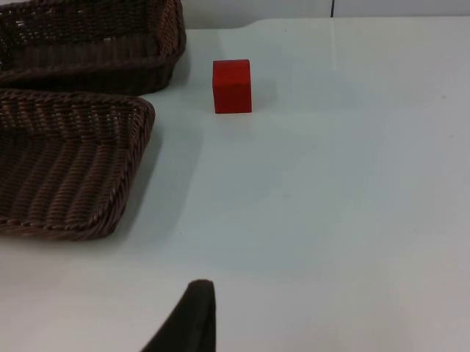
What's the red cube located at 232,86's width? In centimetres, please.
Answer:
4.8cm
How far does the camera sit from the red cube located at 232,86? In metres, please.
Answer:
0.556m
